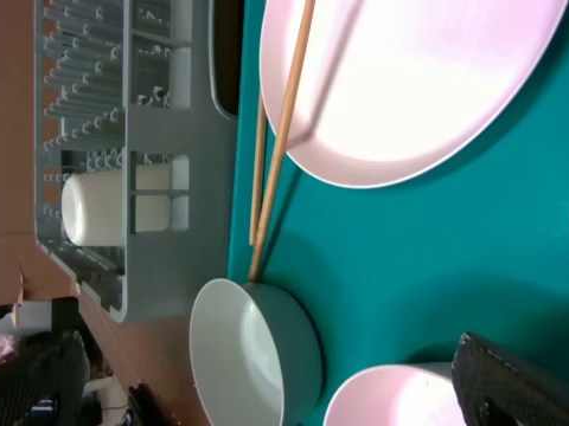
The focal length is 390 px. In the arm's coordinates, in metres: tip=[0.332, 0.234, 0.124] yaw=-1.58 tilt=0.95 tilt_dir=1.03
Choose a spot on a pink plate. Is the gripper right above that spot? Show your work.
Pink plate: pixel (420, 65)
Where the gripper would land: (485, 286)
Offset right in the image ≈ -0.031 m
Offset up in the image ≈ 0.111 m
Image right, in the arm's axes = (cos(yaw), sin(yaw)) = (cos(-1.58), sin(-1.58)) = (-0.009, -1.000)
Image up, in the arm's axes = (-sin(yaw), cos(yaw)) = (1.000, -0.009)
Move = offset right · image right + offset up · image up = -0.031 · (-0.009, -1.000) + 0.111 · (1.000, -0.009) = (0.111, 0.030) m
Goal = tip + move = (0.332, 0.234) + (0.111, 0.030) = (0.443, 0.264) m
Length of the move = √(0.111² + 0.030²) = 0.115 m
Lined up (within 0.02 m)? 0.115 ≥ 0.02, so no
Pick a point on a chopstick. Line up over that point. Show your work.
Chopstick: pixel (296, 69)
Where the gripper would land: (485, 286)
Offset right in the image ≈ -0.092 m
Offset up in the image ≈ 0.119 m
Image right, in the arm's axes = (cos(yaw), sin(yaw)) = (cos(-1.58), sin(-1.58)) = (-0.009, -1.000)
Image up, in the arm's axes = (-sin(yaw), cos(yaw)) = (1.000, -0.009)
Move = offset right · image right + offset up · image up = -0.092 · (-0.009, -1.000) + 0.119 · (1.000, -0.009) = (0.120, 0.091) m
Goal = tip + move = (0.332, 0.234) + (0.120, 0.091) = (0.452, 0.325) m
Length of the move = √(0.120² + 0.091²) = 0.151 m
Already lined up (within 0.02 m)? 0.151 ≥ 0.02, so no
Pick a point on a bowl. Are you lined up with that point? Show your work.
Bowl: pixel (254, 343)
Where the gripper would land: (485, 286)
Offset right in the image ≈ -0.182 m
Offset up in the image ≈ -0.076 m
Image right, in the arm's axes = (cos(yaw), sin(yaw)) = (cos(-1.58), sin(-1.58)) = (-0.009, -1.000)
Image up, in the arm's axes = (-sin(yaw), cos(yaw)) = (1.000, -0.009)
Move = offset right · image right + offset up · image up = -0.182 · (-0.009, -1.000) + (-0.076) · (1.000, -0.009) = (-0.074, 0.183) m
Goal = tip + move = (0.332, 0.234) + (-0.074, 0.183) = (0.258, 0.417) m
Length of the move = √((-0.074)² + 0.183²) = 0.197 m
Lined up (within 0.02 m)? 0.197 ≥ 0.02, so no
